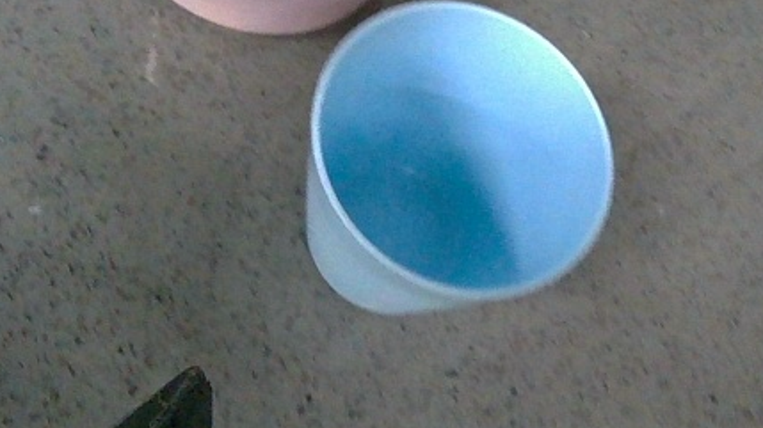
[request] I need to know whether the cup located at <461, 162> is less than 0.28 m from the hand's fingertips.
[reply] yes
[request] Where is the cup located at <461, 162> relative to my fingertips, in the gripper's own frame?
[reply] left: 0.002 m, down: 0.028 m, forward: 0.133 m
